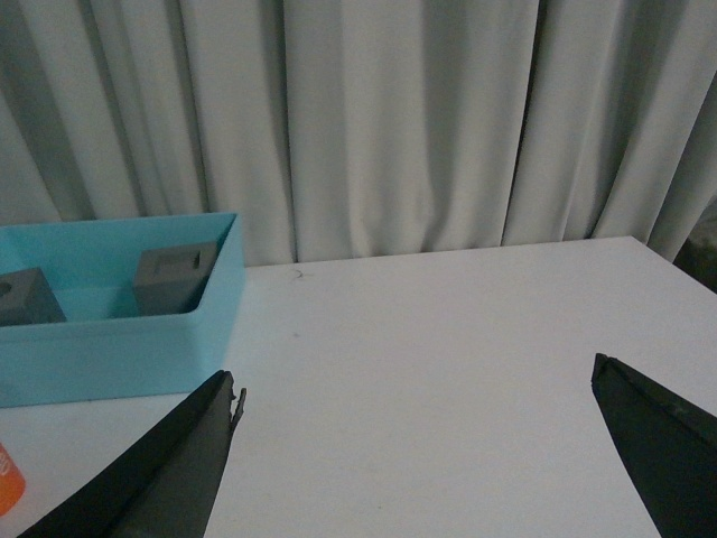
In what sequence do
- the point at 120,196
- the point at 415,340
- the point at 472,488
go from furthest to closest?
the point at 120,196 → the point at 415,340 → the point at 472,488

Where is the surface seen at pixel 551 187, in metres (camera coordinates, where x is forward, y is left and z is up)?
(0.649, -0.281, 0.127)

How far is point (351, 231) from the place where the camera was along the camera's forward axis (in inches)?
26.08

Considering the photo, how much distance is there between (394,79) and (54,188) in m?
0.474

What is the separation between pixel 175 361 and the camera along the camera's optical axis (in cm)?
43.1

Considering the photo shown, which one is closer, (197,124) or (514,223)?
(197,124)

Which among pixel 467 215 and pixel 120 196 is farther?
pixel 467 215

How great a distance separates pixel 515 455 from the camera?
1.278 ft

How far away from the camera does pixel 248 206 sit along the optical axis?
627 millimetres

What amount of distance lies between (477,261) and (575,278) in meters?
0.137

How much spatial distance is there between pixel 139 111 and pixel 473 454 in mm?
528

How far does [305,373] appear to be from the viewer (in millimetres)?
485

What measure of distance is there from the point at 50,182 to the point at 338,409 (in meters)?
0.491

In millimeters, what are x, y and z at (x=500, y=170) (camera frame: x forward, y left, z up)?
(622, -197, 145)

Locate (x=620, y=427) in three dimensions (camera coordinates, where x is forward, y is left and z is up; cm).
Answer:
(9.2, -5.5, -3.2)

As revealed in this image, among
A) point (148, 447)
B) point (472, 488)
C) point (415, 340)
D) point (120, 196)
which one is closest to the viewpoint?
point (148, 447)

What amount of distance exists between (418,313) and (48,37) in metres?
0.524

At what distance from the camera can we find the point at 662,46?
0.553m

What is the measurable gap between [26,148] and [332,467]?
0.543m

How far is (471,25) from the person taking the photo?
516 millimetres

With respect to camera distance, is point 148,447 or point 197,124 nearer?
point 148,447

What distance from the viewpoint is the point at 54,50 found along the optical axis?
0.489 meters

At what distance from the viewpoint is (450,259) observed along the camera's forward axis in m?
0.686
